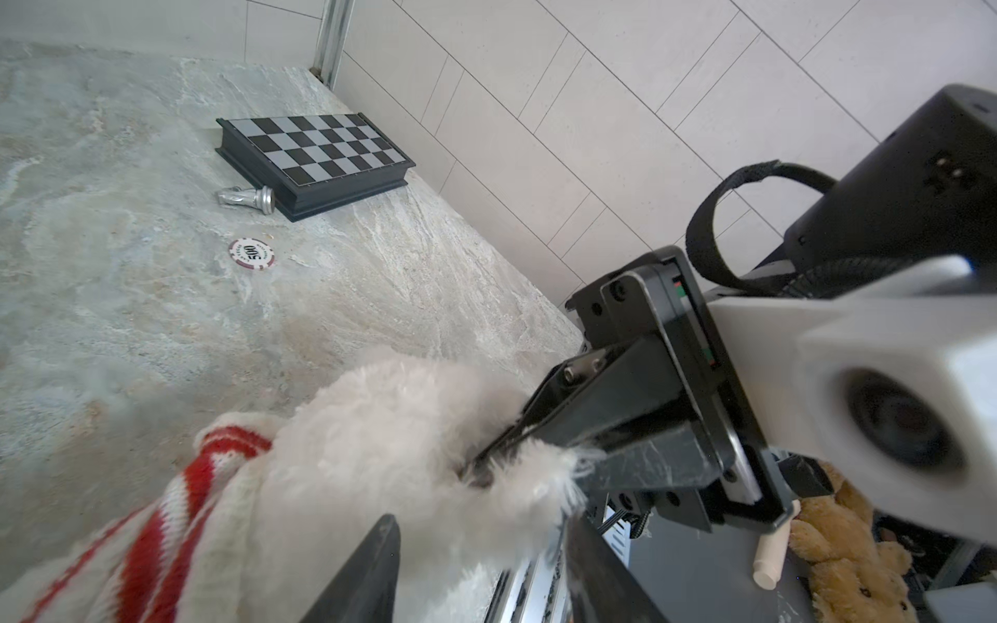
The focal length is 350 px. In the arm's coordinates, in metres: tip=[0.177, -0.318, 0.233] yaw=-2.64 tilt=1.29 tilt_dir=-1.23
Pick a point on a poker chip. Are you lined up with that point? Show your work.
Poker chip: pixel (251, 252)
Spot straight below the gripper: (455, 546)
Offset right in the image: about -0.155 m
Offset up in the image: about 0.289 m
Image right, in the arm's axes = (cos(yaw), sin(yaw)) = (cos(-2.64), sin(-2.64)) = (-0.877, -0.481)
Image up, in the arm's axes = (-sin(yaw), cos(yaw)) = (0.481, -0.877)
Move = offset right * image right + offset up * image up = -0.155 * (-0.877, -0.481) + 0.289 * (0.481, -0.877) = (0.275, -0.179) m
Goal = tip + move = (0.177, -0.318) + (0.275, -0.179) = (0.452, -0.497) m
Distance to move = sqrt(0.275^2 + (-0.179)^2) = 0.328 m
Lined up (within 0.02 m)? 0.328 >= 0.02, so no
